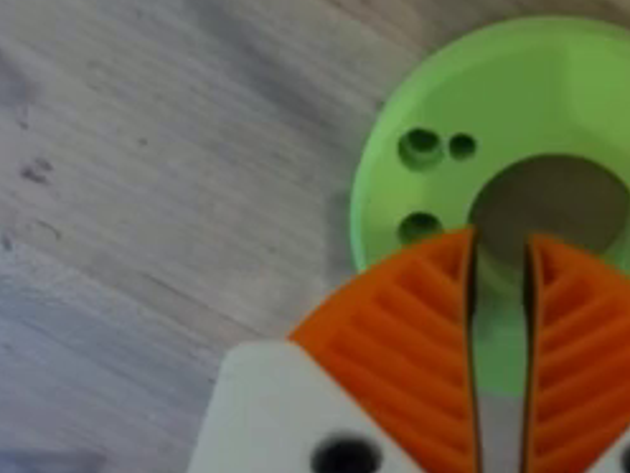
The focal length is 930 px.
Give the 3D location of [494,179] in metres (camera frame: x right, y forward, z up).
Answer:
(0.039, 0.200, 0.013)

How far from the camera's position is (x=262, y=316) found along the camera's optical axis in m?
0.239

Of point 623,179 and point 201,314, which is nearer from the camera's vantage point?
point 623,179

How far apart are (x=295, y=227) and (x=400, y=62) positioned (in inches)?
1.90

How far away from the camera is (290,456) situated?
0.503 feet

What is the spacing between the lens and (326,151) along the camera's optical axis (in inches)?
8.53

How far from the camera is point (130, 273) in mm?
239

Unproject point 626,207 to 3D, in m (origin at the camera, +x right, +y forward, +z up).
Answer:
(0.069, 0.198, 0.006)

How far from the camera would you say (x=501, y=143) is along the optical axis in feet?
0.641

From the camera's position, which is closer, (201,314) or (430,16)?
(430,16)

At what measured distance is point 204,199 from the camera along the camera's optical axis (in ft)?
0.745

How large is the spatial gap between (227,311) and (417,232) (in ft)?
0.194

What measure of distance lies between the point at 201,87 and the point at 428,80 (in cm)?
5.2

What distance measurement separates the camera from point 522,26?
18.7 cm

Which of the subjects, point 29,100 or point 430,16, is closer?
point 430,16

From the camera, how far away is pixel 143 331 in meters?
0.246

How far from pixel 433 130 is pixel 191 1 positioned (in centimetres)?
5.9

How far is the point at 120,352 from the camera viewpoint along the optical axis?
25.0 centimetres

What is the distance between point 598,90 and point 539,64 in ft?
0.047

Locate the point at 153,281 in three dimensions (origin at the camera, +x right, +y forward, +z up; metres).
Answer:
(-0.039, 0.239, -0.011)

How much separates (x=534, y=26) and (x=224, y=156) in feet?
0.256
